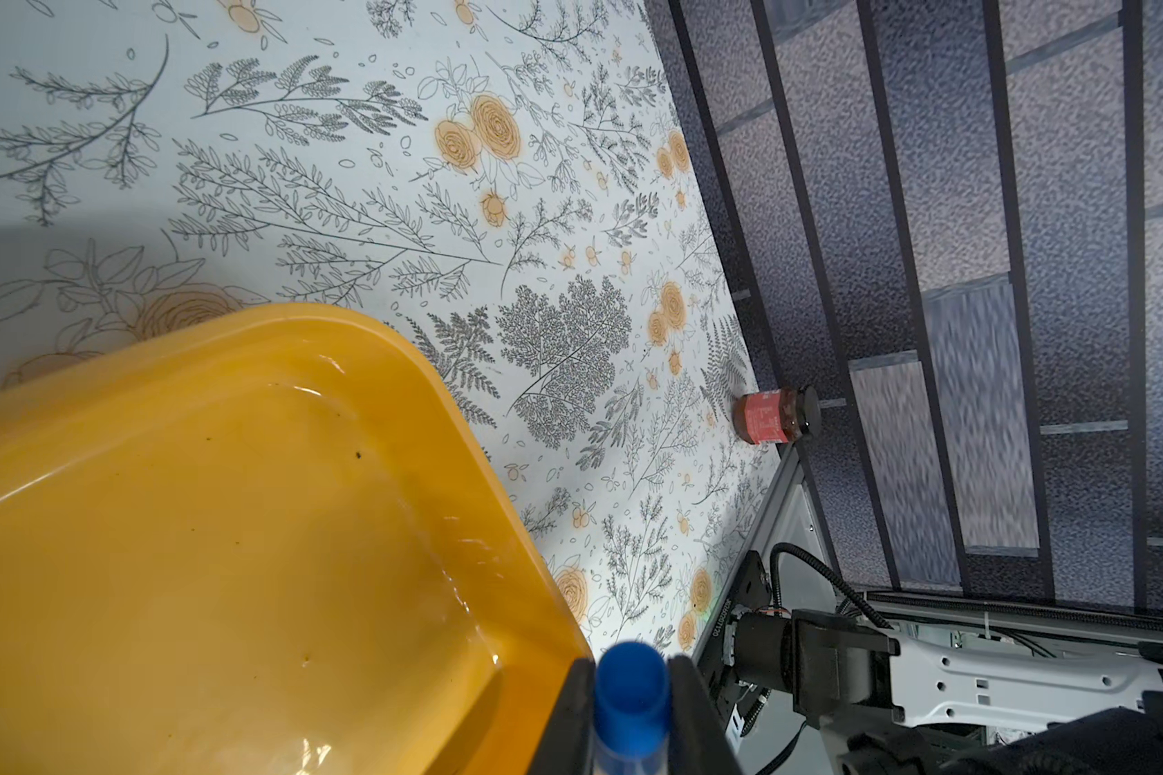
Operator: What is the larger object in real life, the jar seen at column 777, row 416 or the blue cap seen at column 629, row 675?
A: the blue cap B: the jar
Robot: B
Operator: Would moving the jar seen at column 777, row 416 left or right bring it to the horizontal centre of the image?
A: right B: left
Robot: B
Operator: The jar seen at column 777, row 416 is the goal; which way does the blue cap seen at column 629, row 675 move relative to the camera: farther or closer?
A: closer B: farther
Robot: B
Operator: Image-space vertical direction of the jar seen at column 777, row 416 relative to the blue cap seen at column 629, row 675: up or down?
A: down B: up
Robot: B
